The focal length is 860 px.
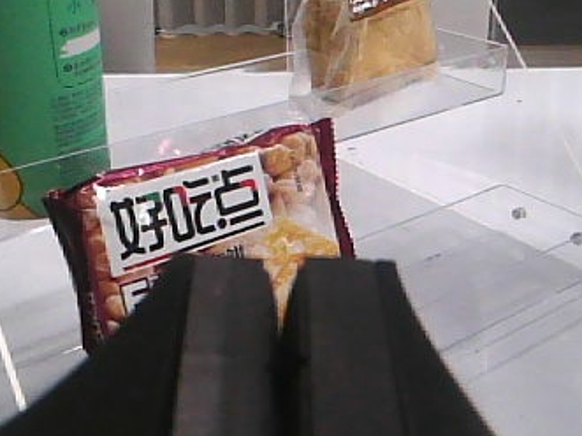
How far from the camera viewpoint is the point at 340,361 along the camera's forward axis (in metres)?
0.09

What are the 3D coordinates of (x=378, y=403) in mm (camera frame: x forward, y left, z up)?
(85, -8, -17)

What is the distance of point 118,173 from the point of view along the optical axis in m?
0.36

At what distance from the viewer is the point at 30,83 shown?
0.36 metres

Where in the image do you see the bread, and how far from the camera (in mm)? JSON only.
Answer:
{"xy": [366, 27], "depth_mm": 480}

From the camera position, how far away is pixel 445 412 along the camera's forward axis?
8.6 cm

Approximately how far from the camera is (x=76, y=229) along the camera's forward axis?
35.2cm

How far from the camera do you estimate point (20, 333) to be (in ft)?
1.61

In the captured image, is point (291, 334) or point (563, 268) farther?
point (563, 268)

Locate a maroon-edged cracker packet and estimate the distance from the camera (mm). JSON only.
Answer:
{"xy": [215, 224], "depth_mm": 380}

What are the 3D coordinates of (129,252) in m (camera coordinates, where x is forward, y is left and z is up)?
(0.358, 0.067, -0.014)

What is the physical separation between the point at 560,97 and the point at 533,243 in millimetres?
315

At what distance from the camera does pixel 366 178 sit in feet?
2.22

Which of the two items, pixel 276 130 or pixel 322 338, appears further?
pixel 276 130

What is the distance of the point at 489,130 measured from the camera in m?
0.76

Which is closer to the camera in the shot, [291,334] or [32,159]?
[291,334]

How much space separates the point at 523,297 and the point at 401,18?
17.8cm

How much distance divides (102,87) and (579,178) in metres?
0.41

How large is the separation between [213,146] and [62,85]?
75 mm

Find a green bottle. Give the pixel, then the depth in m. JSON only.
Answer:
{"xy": [21, 4], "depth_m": 0.345}
